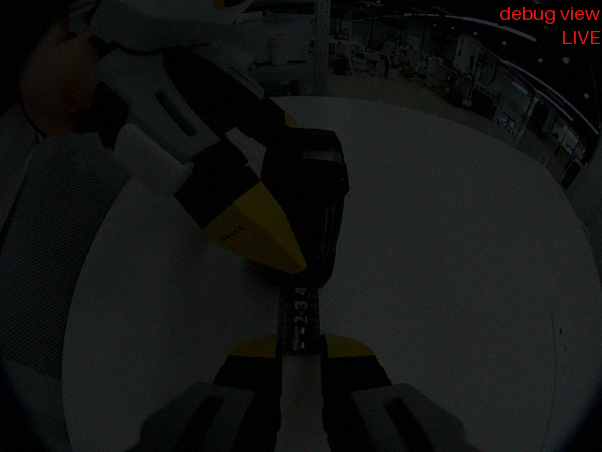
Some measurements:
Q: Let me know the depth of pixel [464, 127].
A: It's 35.7 cm away.
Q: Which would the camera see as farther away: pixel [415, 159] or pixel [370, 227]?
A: Pixel [415, 159] is the farther one.
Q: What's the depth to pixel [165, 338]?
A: Somewhere near 11.8 cm.
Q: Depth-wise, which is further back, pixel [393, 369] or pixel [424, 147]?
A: My answer is pixel [424, 147].
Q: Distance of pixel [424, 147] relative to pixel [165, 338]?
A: It's about 37.9 cm.
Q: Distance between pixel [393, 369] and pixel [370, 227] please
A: Somewhere around 11.7 cm.
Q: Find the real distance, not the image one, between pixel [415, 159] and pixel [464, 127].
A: Best guess: 30.5 cm.
